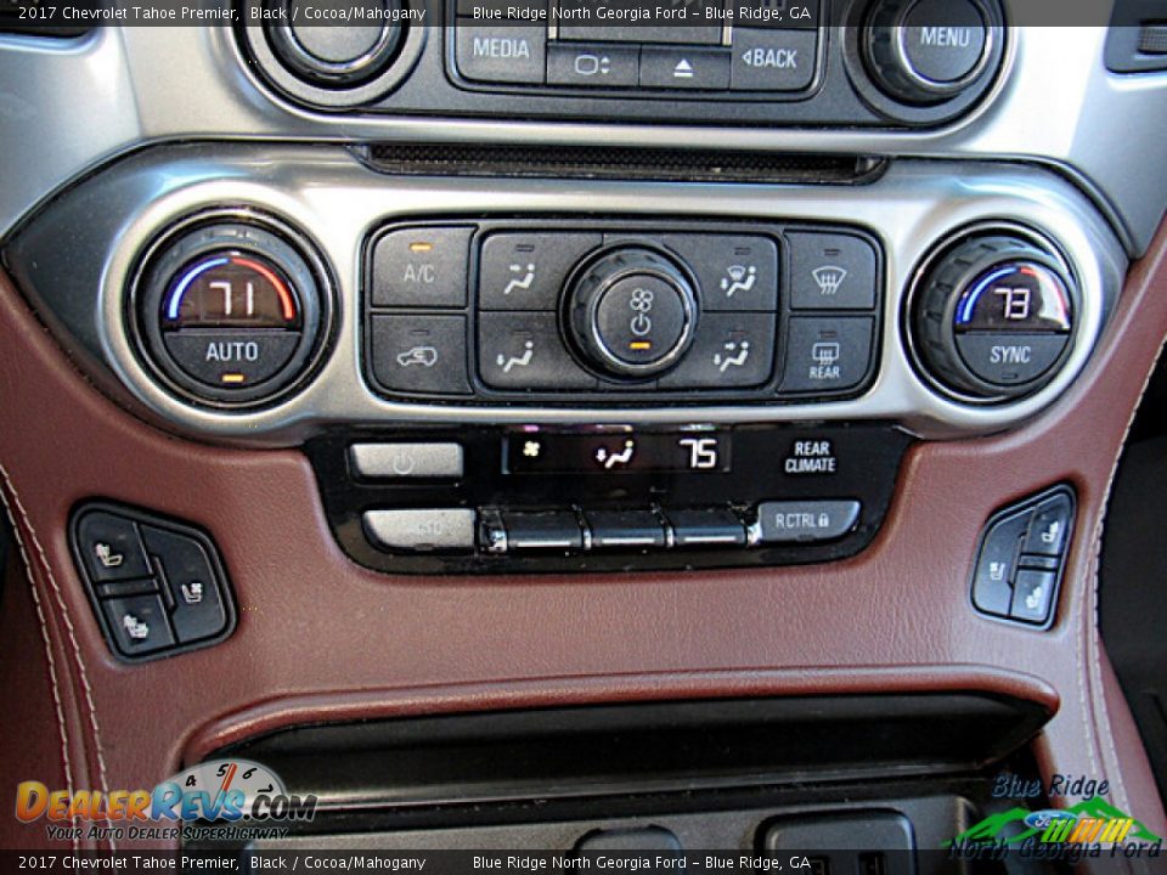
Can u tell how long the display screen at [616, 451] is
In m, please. 0.060
